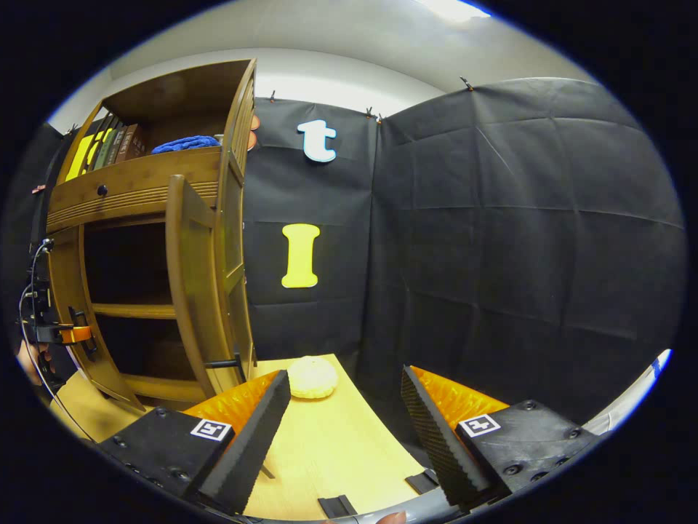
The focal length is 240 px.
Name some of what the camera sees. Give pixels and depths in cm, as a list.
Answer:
- tabletop (341, 443): 42.7 cm

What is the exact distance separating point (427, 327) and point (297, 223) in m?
0.780

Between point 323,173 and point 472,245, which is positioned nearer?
point 472,245

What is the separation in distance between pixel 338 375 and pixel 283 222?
2.534 ft

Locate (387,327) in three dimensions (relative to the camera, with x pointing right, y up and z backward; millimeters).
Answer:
(197, -369, -1116)

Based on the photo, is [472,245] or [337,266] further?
[337,266]

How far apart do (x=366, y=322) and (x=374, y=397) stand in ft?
1.756

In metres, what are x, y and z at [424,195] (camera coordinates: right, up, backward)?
(0.325, 0.323, -0.923)

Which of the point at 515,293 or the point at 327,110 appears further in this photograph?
the point at 327,110

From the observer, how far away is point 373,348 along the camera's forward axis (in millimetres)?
1206

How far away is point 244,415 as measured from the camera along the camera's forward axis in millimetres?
78

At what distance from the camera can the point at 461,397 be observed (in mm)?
90

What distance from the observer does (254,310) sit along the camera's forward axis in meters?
0.985

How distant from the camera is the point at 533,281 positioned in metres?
0.541

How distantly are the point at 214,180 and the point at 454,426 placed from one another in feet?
1.606

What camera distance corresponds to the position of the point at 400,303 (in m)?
1.047

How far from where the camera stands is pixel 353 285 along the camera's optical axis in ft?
4.010

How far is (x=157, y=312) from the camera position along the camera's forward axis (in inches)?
14.32
